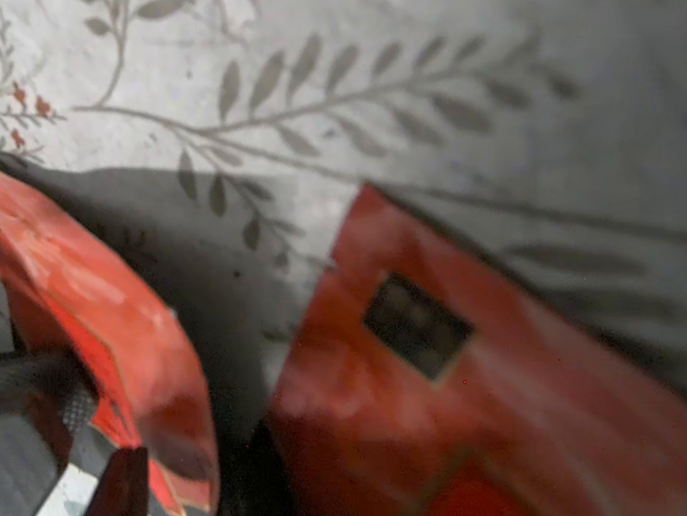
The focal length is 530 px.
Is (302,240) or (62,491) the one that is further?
(62,491)

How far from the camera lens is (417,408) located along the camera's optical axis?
6.9cm

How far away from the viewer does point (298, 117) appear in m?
0.058

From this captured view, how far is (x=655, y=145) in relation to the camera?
4.7cm

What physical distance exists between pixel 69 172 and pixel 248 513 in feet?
0.189

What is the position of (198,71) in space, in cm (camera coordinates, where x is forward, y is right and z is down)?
(6.1, -1.7, -2.1)

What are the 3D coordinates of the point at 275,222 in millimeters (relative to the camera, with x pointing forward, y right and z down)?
(67, -9, -4)

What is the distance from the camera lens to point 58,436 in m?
0.091

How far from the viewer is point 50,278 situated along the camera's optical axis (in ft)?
0.311

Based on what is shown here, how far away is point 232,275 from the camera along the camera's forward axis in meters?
0.076

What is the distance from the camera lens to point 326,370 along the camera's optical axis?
2.94 inches

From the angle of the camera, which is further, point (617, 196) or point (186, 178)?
point (186, 178)

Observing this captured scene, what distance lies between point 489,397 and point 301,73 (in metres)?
0.037

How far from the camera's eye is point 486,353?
61 mm

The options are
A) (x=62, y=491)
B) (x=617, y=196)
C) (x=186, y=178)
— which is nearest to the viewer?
(x=617, y=196)

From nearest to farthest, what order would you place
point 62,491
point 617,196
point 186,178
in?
point 617,196 < point 186,178 < point 62,491

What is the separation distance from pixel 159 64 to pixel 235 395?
0.052 m

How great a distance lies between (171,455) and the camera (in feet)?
0.327

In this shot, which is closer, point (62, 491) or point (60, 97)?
point (60, 97)

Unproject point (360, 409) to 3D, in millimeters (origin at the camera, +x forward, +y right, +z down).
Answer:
(74, 1, 17)

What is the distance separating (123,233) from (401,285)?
0.157 feet

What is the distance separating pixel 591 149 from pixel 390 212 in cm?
1.8

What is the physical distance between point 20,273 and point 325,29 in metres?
0.090
